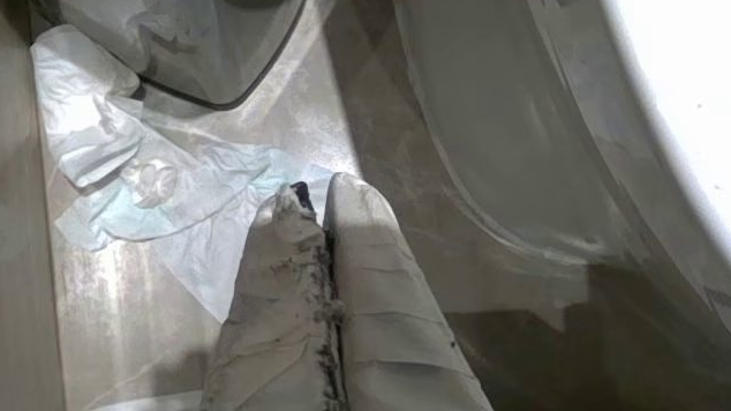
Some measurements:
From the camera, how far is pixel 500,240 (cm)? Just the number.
67.3

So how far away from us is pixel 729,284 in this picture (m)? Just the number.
0.264

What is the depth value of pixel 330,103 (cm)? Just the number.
68.3

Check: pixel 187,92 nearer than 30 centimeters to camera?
No

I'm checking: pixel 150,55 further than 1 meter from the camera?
No

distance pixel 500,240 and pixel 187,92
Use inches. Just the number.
11.7

